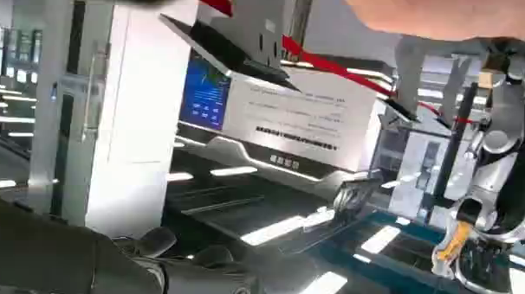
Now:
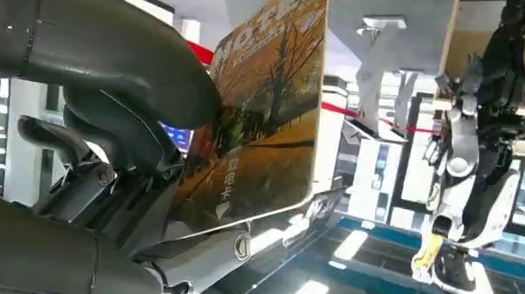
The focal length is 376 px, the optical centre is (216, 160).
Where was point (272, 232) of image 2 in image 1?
[293, 219]
